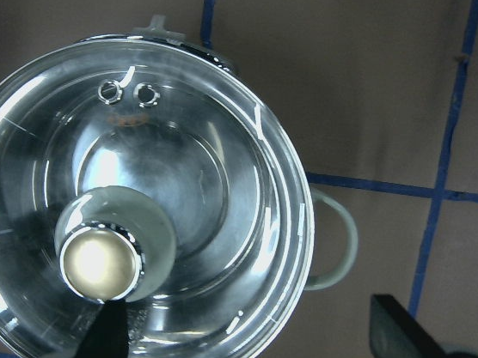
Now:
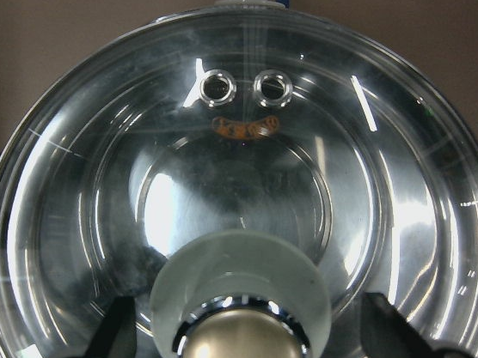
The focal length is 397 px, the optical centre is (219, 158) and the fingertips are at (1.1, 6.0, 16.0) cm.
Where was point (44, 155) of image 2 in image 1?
out of view
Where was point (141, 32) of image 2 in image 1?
[66, 49]
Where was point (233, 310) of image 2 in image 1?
[104, 230]
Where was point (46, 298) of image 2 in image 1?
out of view
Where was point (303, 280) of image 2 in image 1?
[156, 221]
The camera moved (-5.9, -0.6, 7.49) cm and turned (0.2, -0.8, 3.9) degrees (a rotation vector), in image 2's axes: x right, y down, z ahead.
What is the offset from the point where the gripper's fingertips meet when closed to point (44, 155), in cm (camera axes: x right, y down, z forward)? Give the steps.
In image 1: out of view, so can't triangulate
Depth by eye ≈ 18.6 cm
Right of the camera = (x − centre x) × depth ÷ focal length = (44 − 219) × 18.6 ÷ 397 = -8.2 cm
Down from the camera = (y − centre y) × depth ÷ focal length = (155 − 158) × 18.6 ÷ 397 = -0.1 cm
Offset = (right, down, depth) − fingertips = (-8.2, -0.1, 18.6) − (1.1, 6.0, 16.0) = (-9.3, -6.1, 2.6) cm
If I closed now, would that point be between the fingertips? no
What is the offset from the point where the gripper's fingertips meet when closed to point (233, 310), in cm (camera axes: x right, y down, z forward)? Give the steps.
In image 1: (104, 230)
Lens distortion: small
Corrected for the turn = (104, 230) rotated by (-0.2, 0.8, -3.9) degrees = (115, 239)
Parallax in x = 115 − 233 = -118 px
Pixels from centre = 115 − 219 = -104 px
Depth = (focal length × move right − pixels from centre × move ahead) ÷ parallax = (397 × (-5.9) − (-104) × 7.49) ÷ (-118) = (-2342.3 − (-778.96)) ÷ (-118) = -1563.34 ÷ (-118) = 13.2 cm
Right of the camera = (x − centre x) × depth ÷ focal length = (233 − 219) × 13.2 ÷ 397 = 0.5 cm
Down from the camera = (y − centre y) × depth ÷ focal length = (310 − 158) × 13.2 ÷ 397 = 5.1 cm
Offset = (right, down, depth) − fingertips = (0.5, 5.1, 13.2) − (1.1, 6.0, 16.0) = (-0.6, -0.9, -2.8) cm
If I closed now, would that point be between the fingertips? maybe
